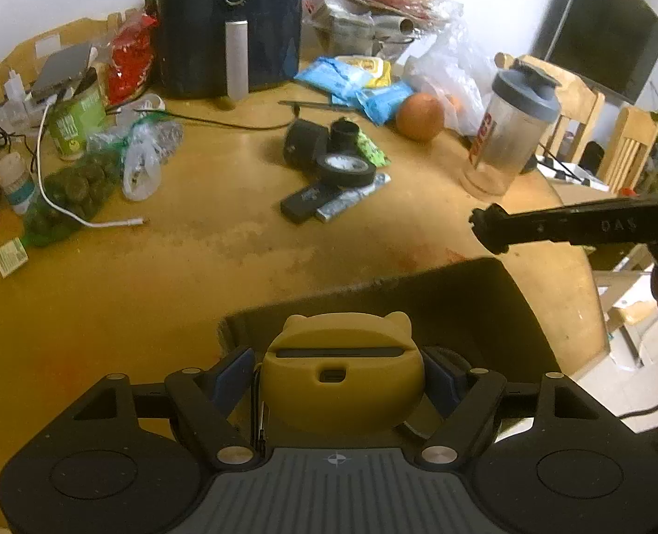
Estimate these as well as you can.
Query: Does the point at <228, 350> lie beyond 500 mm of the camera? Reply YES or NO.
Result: NO
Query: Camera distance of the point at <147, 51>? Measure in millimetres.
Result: 457 mm
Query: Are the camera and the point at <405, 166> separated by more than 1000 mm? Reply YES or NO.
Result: NO
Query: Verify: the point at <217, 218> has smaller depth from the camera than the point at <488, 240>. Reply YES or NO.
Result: NO
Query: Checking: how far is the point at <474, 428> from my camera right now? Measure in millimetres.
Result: 66 mm
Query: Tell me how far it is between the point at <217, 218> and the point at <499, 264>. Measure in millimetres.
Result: 288 mm
